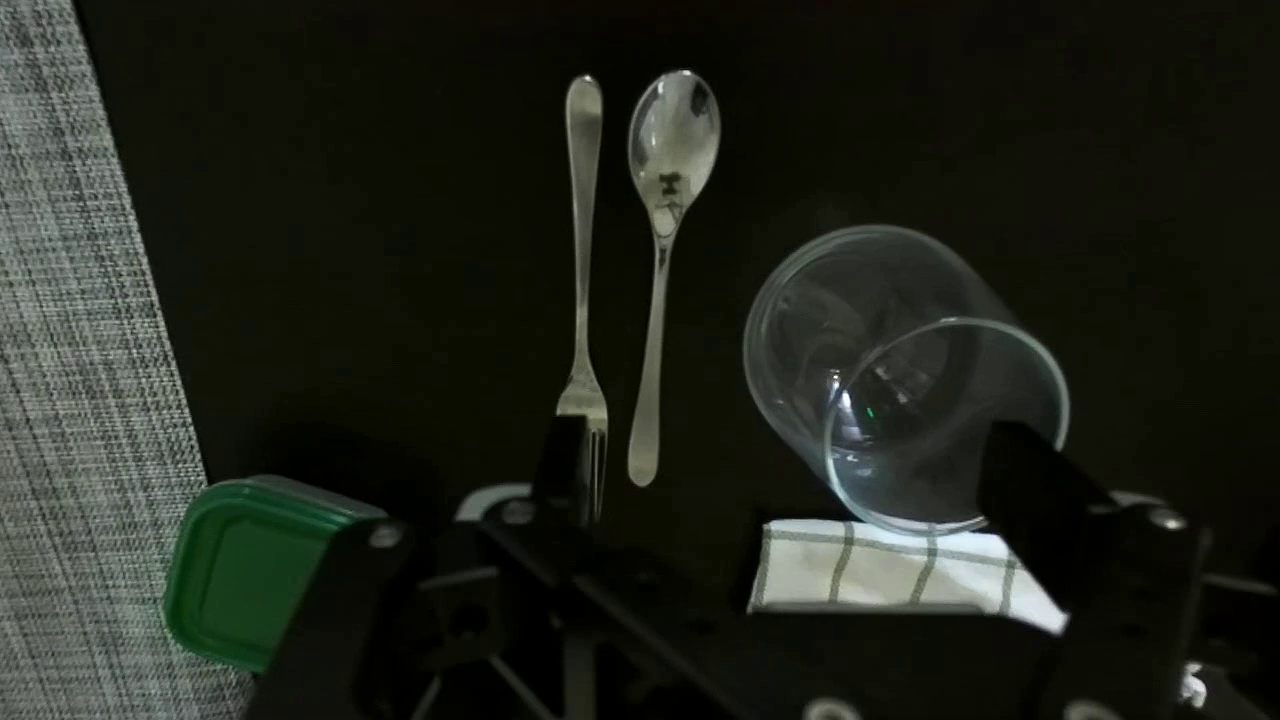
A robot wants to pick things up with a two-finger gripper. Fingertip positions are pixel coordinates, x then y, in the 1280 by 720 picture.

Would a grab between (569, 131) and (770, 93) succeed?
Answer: Yes

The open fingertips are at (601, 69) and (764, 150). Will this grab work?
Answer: Yes

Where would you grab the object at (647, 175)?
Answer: [[590, 149], [753, 145]]

